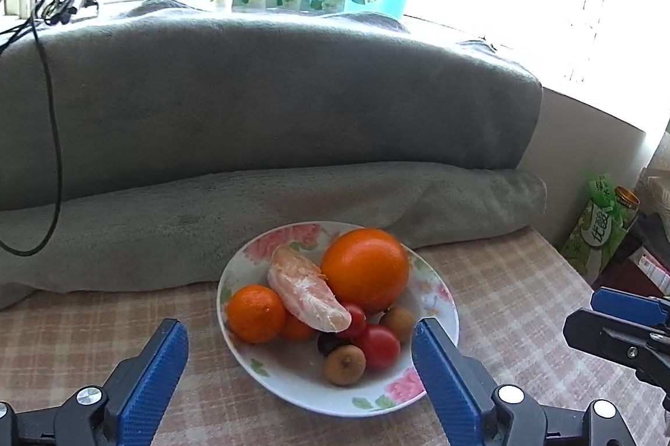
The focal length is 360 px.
What's the minimum gripper opening that fits around the peeled pomelo segment?
3.1 cm
i need the depth for the flowered bowl
21.7 cm
